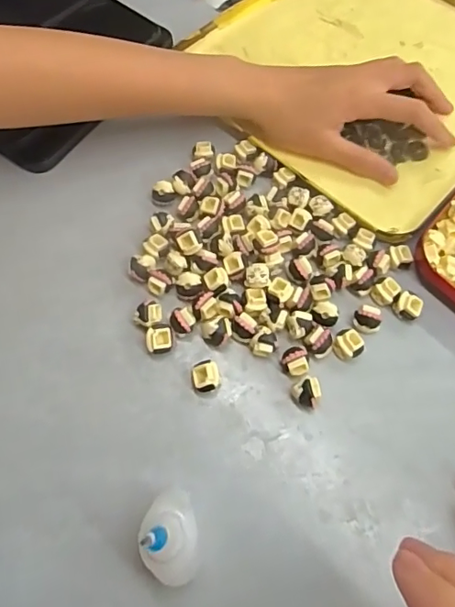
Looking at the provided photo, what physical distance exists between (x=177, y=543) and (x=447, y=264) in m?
0.213

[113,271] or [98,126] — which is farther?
[98,126]

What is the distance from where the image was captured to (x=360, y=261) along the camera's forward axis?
321 millimetres

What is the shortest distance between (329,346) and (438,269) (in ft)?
0.273

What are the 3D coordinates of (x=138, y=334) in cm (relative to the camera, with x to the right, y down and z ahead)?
(-5.2, 1.5, 32.1)

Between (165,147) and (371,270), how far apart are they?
0.173 m

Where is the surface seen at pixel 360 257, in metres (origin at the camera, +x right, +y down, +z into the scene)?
(0.085, -0.031, 0.323)

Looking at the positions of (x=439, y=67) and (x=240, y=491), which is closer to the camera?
(x=240, y=491)

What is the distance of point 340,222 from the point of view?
1.091 ft

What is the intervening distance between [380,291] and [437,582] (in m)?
0.177

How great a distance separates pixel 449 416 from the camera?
300 mm

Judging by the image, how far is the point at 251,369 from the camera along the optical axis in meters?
0.316

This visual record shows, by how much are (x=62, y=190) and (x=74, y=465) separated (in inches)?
7.03

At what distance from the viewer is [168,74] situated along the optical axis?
1.017 ft

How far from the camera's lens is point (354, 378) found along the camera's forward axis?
0.312m

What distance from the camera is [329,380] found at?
312 mm

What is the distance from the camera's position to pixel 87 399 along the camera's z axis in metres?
0.313

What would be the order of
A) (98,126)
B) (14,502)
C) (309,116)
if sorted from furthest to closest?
(98,126), (309,116), (14,502)

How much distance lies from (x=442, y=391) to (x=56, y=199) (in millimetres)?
279

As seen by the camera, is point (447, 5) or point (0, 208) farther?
point (447, 5)

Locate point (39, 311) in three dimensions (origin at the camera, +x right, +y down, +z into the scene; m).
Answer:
(-0.116, 0.001, 0.336)

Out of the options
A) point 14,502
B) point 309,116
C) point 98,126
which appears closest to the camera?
point 14,502

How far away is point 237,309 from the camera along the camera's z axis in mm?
313
